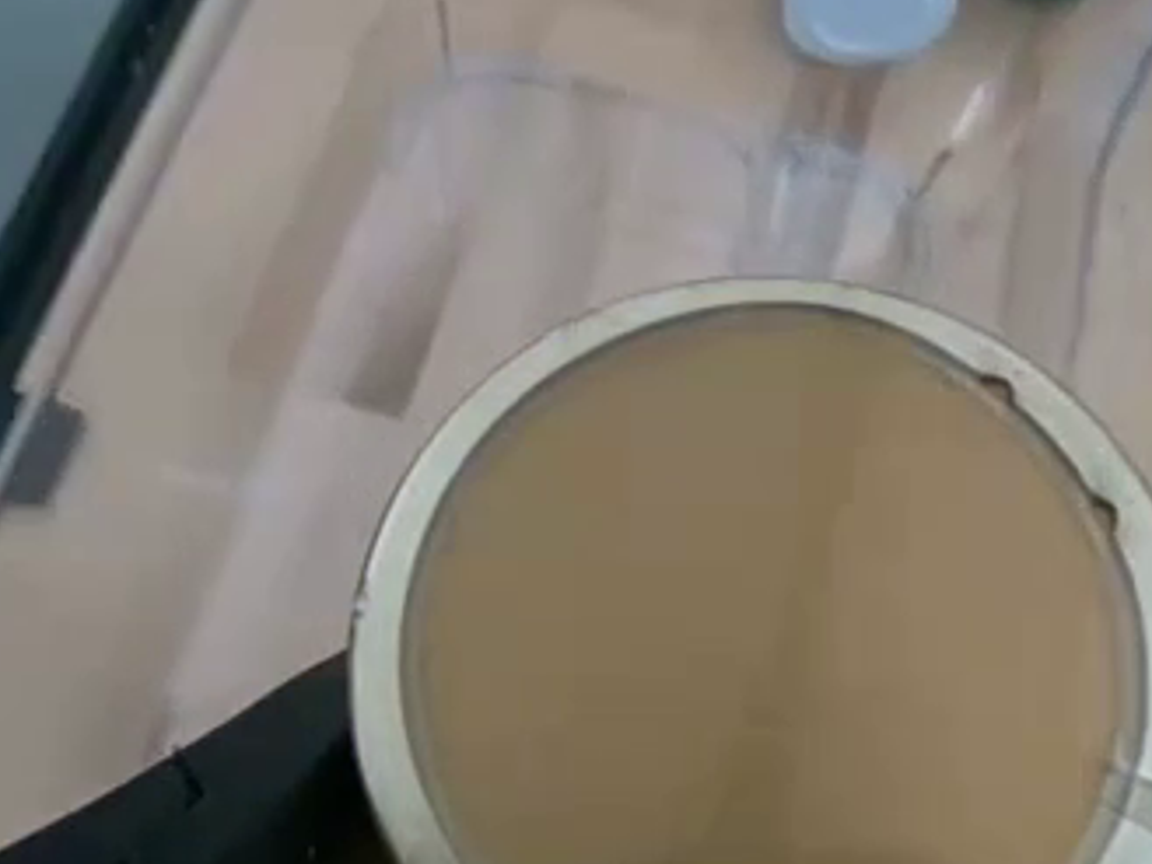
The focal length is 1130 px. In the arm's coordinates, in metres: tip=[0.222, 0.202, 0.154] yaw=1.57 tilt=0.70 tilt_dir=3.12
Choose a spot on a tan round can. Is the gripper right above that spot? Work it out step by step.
Tan round can: pixel (779, 655)
Going straight down, the gripper lands at: (745, 659)
Offset right in the image ≈ -0.001 m
Offset up in the image ≈ -0.005 m
Image right, in the arm's axes = (cos(yaw), sin(yaw)) = (cos(1.57), sin(1.57)) = (0.001, 1.000)
Image up, in the arm's axes = (-sin(yaw), cos(yaw)) = (-1.000, 0.001)
Move = offset right × image right + offset up × image up = -0.001 × (0.001, 1.000) + (-0.005) × (-1.000, 0.001) = (0.005, -0.001) m
New position = tip + move = (0.222, 0.202) + (0.005, -0.001) = (0.227, 0.201) m
Distance to move = √(0.005² + (-0.001)²) = 0.005 m
Lined up (within 0.02 m)? 0.005 < 0.02, so yes
